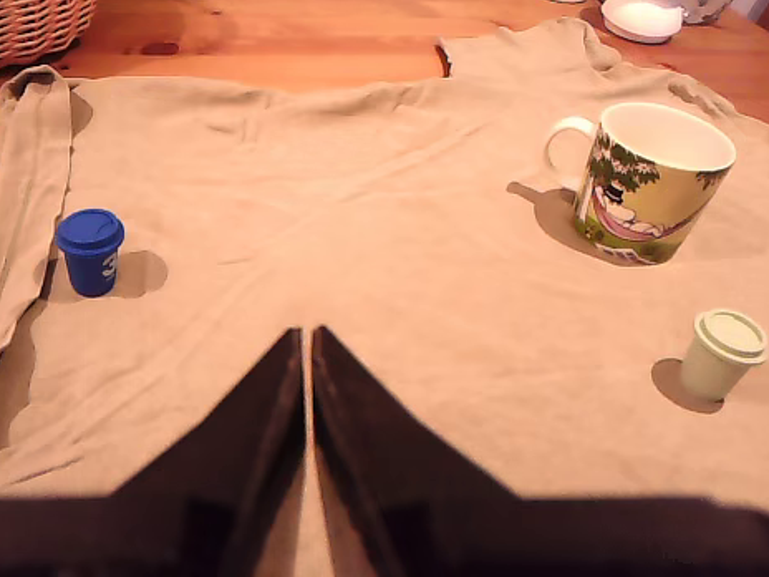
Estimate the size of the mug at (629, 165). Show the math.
True size ≈ 10.5 cm
Edge pixels: (584, 236), (668, 107)
Size in the image = √((668 − 584)² + (236 − 107)²) = 154 px
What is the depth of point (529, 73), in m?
0.70
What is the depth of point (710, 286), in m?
0.48
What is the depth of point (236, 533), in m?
0.07
